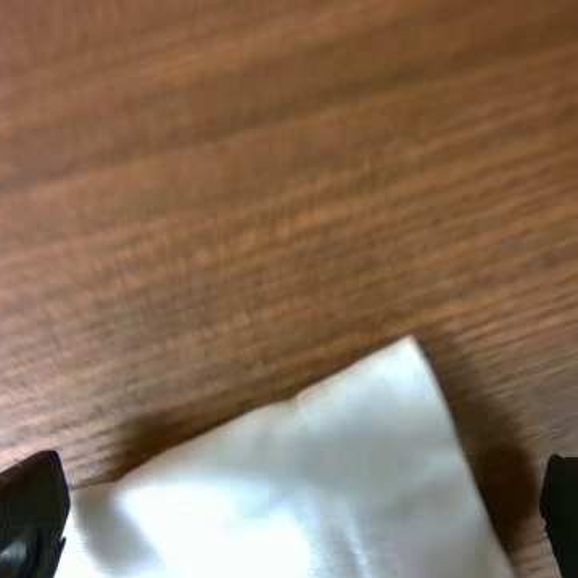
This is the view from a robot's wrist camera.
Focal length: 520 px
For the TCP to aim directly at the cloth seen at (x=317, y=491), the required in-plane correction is 0.00 m right and 0.01 m down.
